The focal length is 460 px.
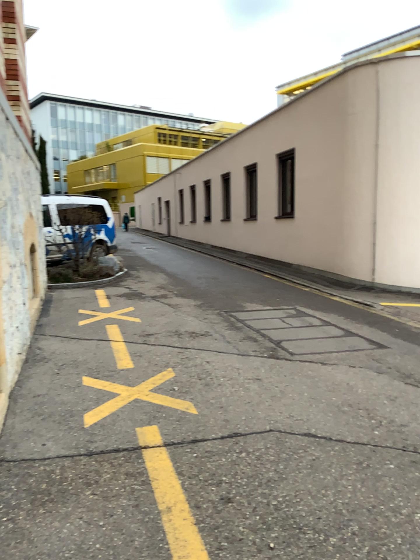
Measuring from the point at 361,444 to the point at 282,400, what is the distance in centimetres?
79

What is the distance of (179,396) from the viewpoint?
3656 mm

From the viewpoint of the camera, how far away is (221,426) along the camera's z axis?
3156mm

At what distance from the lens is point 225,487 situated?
245cm

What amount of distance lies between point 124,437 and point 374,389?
213cm

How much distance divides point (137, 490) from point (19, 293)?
2343 millimetres

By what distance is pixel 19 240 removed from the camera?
167 inches

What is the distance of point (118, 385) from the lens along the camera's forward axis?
382 centimetres

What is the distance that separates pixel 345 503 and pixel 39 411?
2.14 metres

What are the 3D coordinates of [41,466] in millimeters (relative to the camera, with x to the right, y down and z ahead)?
(-947, 1086, 2609)

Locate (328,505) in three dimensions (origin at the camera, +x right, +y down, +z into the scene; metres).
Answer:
(0.60, 1.16, 2.31)

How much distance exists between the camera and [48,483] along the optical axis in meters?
2.45

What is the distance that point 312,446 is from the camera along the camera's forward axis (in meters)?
2.89

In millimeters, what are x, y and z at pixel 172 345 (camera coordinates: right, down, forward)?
(-389, 770, 4949)

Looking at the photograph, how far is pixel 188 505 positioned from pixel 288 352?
9.07 feet

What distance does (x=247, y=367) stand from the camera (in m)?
4.36

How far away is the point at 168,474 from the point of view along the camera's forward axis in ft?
8.39
